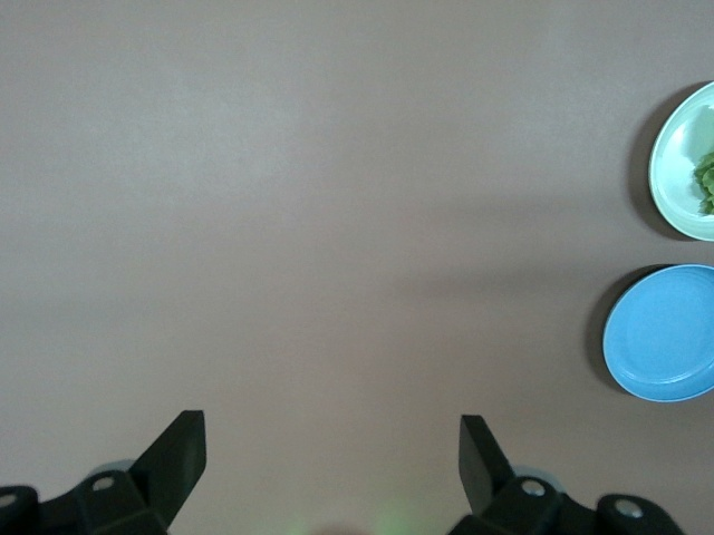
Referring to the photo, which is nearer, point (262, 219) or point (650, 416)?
point (262, 219)

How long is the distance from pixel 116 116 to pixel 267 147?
190mm

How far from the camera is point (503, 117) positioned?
1.741 feet

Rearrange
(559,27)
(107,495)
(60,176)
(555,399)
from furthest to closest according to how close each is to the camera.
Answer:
1. (555,399)
2. (60,176)
3. (559,27)
4. (107,495)

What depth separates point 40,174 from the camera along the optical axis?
1.803 ft

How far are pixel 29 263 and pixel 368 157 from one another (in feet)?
1.562

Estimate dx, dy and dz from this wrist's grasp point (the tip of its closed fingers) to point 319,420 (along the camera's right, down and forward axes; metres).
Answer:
(-0.049, 0.154, 0.463)

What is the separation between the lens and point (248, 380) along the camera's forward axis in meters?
0.614

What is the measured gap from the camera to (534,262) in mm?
572

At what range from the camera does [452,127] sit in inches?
21.01

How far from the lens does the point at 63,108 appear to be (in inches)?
20.91

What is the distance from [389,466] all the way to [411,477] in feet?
0.124

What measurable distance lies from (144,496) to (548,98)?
1.874ft

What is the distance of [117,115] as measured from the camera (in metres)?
0.533

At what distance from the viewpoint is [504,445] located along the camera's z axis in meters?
0.635

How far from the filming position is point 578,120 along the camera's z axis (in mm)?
531

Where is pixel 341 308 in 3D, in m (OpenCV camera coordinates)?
(-0.025, 0.049, 0.588)

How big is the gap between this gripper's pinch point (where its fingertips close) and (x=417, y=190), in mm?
429

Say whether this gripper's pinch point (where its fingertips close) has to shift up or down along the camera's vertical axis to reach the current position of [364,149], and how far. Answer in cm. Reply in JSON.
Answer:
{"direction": "up", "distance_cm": 21.5}

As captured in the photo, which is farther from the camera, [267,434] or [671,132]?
[267,434]

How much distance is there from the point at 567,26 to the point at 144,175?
0.549 metres

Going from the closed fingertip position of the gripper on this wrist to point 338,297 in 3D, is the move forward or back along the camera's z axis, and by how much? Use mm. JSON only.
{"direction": "forward", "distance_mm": 420}

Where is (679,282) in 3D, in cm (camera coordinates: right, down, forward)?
(42.3, 1.4, 56.8)

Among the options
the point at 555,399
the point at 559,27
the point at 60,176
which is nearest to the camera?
the point at 559,27

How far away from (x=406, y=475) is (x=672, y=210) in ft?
1.687

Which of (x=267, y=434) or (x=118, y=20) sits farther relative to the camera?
(x=267, y=434)

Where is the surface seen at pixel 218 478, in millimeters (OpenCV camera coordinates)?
(-216, 314, 652)
